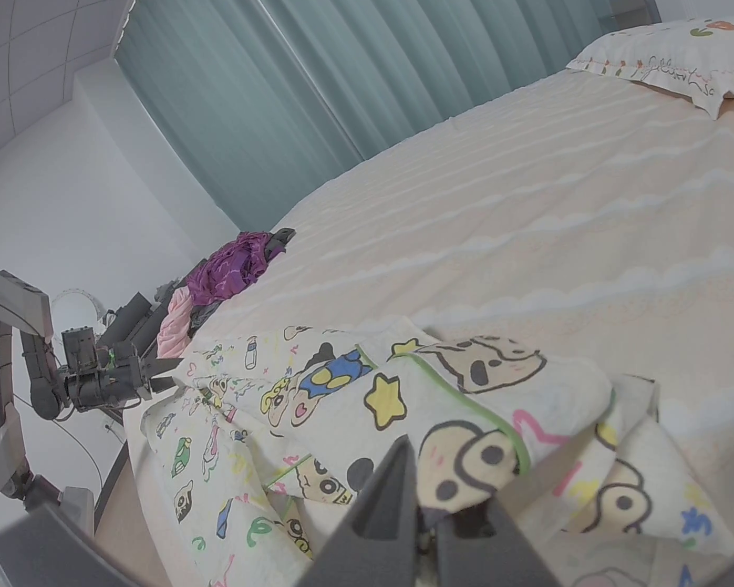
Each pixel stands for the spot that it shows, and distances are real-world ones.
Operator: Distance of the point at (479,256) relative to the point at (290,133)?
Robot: 1903mm
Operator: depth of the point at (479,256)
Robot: 202mm
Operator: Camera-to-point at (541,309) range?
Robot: 133mm
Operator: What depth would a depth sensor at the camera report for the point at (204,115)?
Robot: 1806mm
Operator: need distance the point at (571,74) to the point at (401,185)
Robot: 718mm
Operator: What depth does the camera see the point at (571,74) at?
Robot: 540mm
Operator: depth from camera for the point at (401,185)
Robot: 507mm
